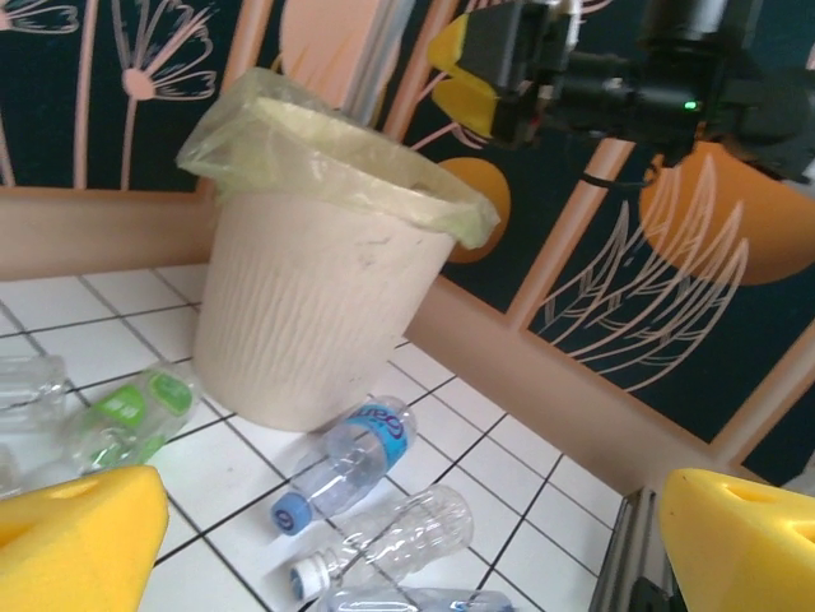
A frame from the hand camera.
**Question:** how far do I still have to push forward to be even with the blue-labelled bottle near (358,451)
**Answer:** 30.0 cm.

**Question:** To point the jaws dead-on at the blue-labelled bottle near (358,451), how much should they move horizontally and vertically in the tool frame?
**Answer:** 4.8 cm to the left, then 26.3 cm down.

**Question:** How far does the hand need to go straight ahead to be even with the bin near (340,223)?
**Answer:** 35.4 cm.

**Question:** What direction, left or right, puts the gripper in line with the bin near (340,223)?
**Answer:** Left.

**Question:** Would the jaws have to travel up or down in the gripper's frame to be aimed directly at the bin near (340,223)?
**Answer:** Down.

